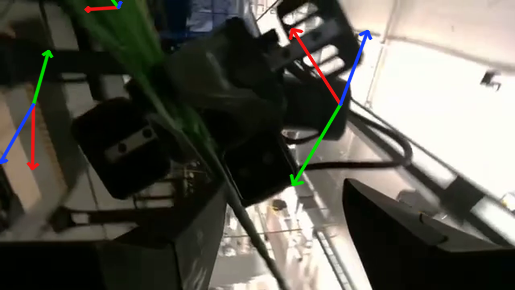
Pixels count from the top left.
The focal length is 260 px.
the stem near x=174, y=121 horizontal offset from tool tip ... Left: 4.6 cm
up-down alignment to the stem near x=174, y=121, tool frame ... Up: 2.8 cm
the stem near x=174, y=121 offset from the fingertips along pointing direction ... 0.6 cm
